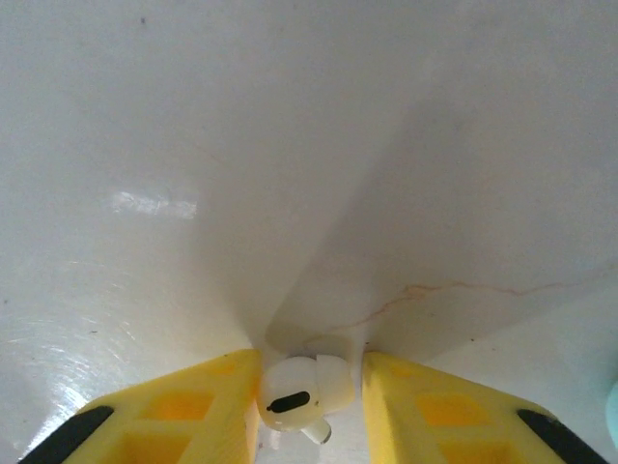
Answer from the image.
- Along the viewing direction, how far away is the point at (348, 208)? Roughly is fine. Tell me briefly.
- 7 cm, roughly.
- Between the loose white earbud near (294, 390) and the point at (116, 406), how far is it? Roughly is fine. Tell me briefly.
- Around 4 cm, point to point.
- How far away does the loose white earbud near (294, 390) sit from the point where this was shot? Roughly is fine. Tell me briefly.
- Close to 8 cm.
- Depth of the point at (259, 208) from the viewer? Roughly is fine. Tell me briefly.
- Approximately 7 cm.
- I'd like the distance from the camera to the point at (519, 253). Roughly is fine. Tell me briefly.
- 7 cm from the camera.
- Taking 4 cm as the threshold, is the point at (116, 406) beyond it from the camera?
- yes
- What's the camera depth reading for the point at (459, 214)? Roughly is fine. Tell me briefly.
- It's about 7 cm away.
